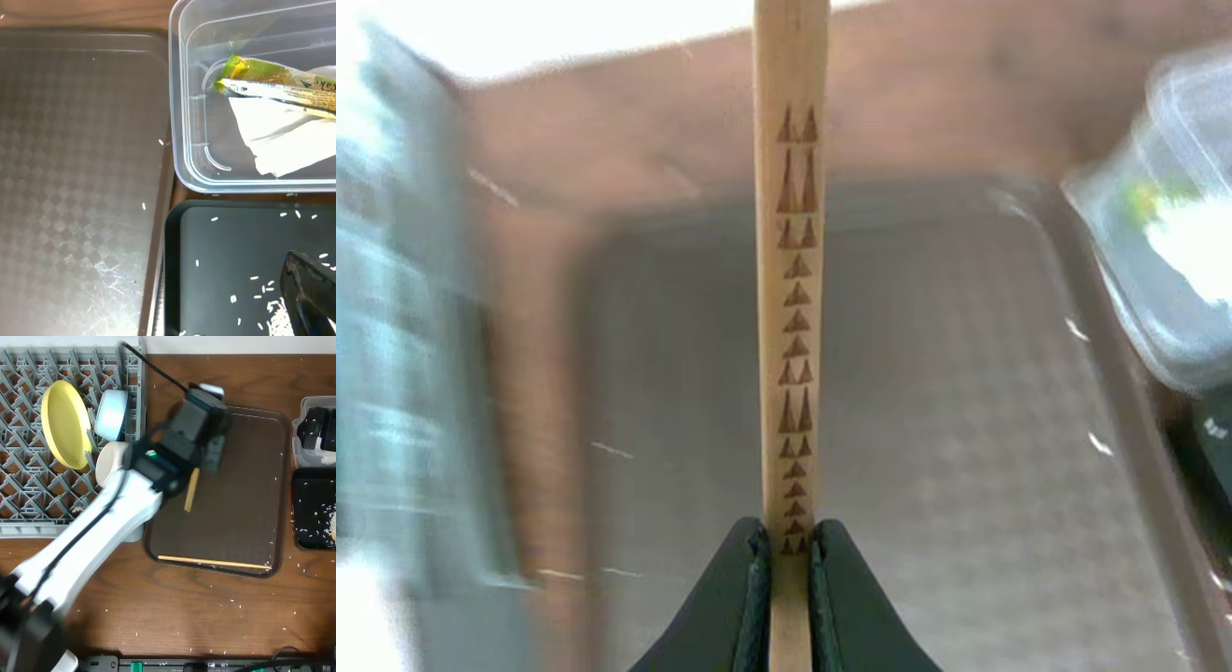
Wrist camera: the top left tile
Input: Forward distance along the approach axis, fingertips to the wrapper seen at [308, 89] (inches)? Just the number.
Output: 6.9
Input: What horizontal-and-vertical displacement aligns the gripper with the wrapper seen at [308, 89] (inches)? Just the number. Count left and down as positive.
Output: (-5.6, -1.1)
